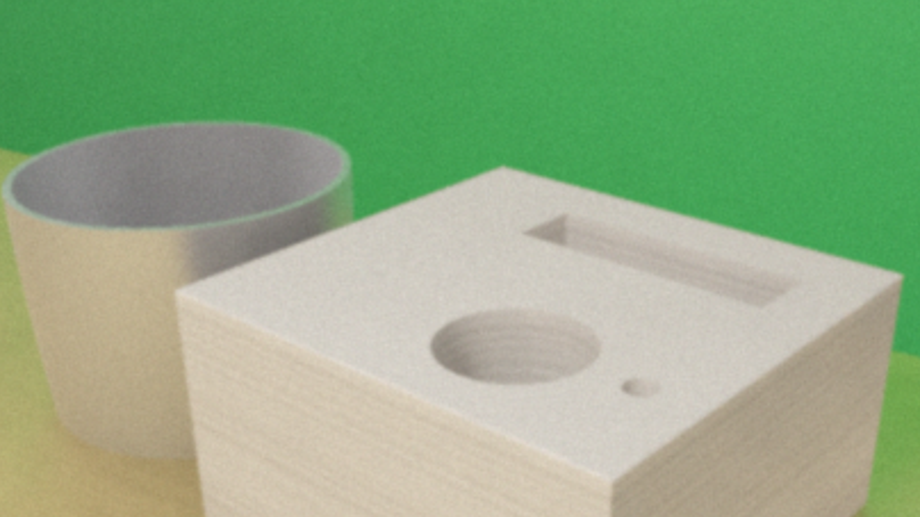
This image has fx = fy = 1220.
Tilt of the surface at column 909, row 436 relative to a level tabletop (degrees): 0
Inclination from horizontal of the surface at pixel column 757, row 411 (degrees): 90
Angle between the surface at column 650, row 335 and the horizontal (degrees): 0
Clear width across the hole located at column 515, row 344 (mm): 40
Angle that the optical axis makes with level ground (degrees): 23
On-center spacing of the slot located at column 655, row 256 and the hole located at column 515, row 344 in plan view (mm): 65
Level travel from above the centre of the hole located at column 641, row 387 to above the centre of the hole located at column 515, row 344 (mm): 34
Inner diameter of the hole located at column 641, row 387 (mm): 9
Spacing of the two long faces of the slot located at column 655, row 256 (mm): 21
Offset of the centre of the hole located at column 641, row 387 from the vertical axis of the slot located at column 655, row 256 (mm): 75
